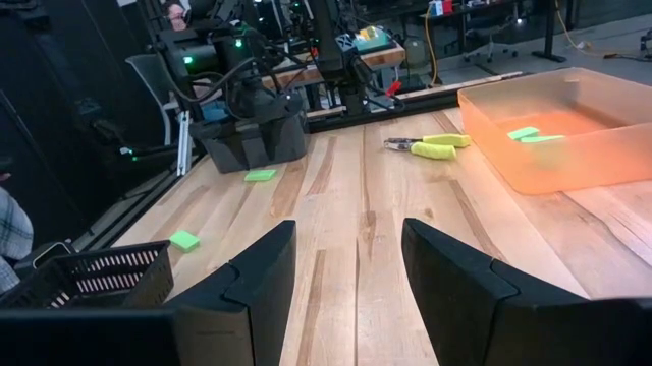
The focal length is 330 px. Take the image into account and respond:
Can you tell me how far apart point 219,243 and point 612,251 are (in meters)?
0.406

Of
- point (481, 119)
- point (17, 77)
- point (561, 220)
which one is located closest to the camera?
point (561, 220)

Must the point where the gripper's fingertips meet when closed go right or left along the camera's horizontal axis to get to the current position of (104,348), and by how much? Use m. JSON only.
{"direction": "left", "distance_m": 0.035}

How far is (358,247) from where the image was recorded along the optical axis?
35.8cm

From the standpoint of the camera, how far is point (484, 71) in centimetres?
387.6

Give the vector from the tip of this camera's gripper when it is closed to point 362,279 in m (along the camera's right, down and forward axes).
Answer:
(0.024, 0.071, 0.205)

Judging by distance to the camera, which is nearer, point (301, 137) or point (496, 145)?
point (496, 145)

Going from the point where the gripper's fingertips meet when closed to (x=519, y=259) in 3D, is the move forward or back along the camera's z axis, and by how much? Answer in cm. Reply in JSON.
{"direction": "forward", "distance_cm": 18.2}

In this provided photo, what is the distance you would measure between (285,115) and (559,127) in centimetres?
42.9

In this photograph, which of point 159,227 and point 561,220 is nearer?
point 561,220

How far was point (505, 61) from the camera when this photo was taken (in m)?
4.086

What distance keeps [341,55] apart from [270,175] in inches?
10.59

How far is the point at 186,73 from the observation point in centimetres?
46.7

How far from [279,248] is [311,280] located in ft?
0.842

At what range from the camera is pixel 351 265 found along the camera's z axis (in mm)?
333

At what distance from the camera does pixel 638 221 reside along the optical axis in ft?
0.983

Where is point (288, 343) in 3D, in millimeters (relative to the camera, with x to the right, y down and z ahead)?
(-30, 129, 269)

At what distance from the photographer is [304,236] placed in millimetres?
398

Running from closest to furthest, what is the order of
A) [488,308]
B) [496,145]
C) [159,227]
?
1. [488,308]
2. [496,145]
3. [159,227]

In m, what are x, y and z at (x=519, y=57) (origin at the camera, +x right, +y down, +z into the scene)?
(2.429, -1.591, 4.137)

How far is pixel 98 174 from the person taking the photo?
280.9 cm

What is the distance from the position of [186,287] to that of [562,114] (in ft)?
2.011

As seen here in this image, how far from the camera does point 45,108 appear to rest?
237.7cm

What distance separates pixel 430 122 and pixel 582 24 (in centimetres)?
531.2

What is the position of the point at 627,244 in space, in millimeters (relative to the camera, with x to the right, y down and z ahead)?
(256, 51, 279)

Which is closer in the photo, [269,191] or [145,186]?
[269,191]

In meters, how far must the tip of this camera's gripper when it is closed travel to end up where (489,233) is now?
0.271
